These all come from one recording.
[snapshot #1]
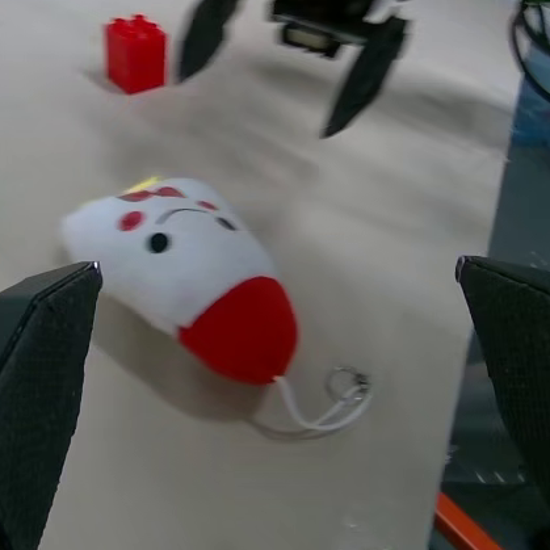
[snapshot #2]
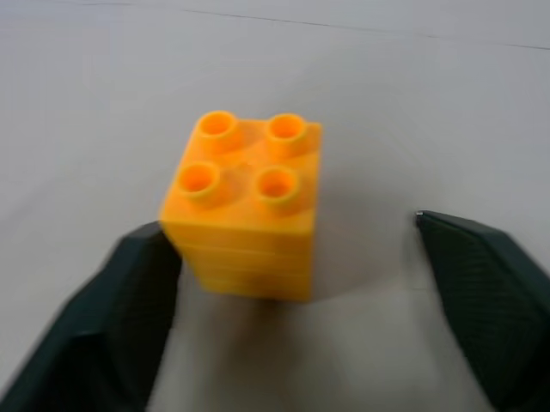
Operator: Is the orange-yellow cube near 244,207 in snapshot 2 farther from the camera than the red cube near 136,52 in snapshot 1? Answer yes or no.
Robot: no
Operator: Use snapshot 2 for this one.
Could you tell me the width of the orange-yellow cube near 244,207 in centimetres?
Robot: 3.1
